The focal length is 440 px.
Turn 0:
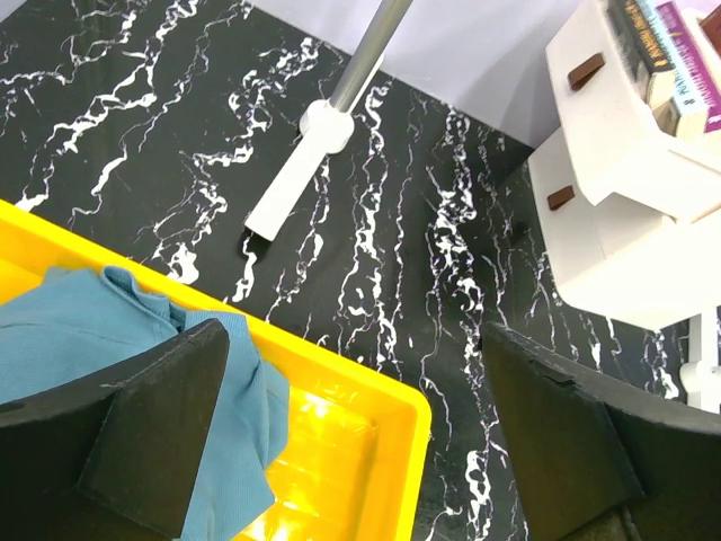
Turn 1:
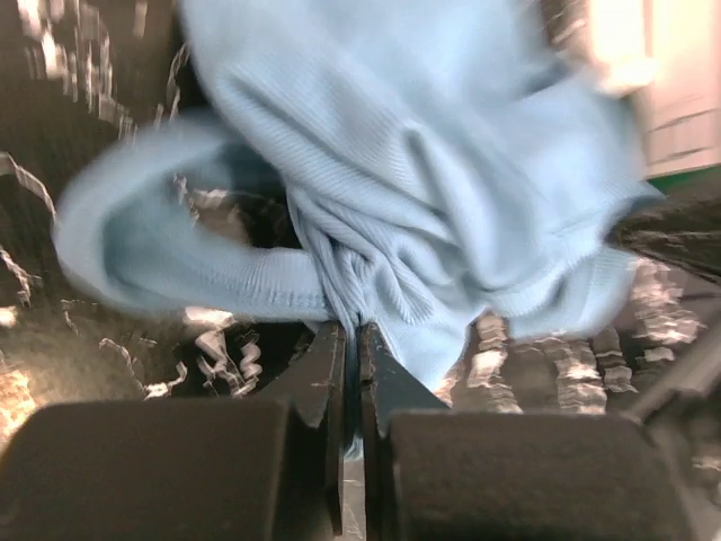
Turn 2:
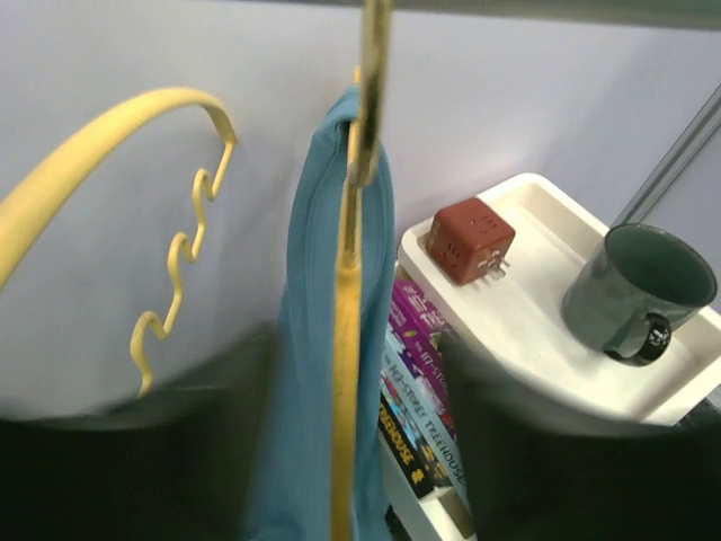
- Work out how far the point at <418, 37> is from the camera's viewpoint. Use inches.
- ~12.4 inches
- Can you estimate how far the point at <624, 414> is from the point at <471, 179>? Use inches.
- ~10.5 inches
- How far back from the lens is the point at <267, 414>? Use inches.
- ~5.0 inches
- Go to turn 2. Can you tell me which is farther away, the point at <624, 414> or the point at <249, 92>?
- the point at <624, 414>
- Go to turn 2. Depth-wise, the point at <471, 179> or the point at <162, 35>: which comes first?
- the point at <162, 35>
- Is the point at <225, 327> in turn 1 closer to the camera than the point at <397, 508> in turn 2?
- yes
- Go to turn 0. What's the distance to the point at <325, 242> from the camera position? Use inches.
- ~17.4 inches
